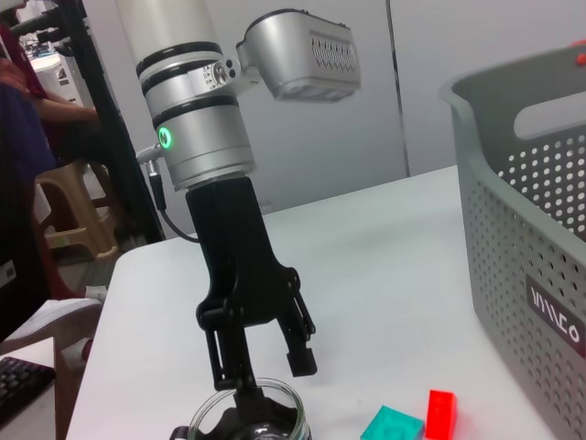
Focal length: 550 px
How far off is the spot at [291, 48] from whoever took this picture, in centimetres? 32.4
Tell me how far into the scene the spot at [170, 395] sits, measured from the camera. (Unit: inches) 18.0
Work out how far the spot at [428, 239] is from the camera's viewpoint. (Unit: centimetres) 58.6
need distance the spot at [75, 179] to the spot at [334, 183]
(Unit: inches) 67.9
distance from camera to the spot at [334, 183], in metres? 0.827
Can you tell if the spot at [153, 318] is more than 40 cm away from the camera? yes
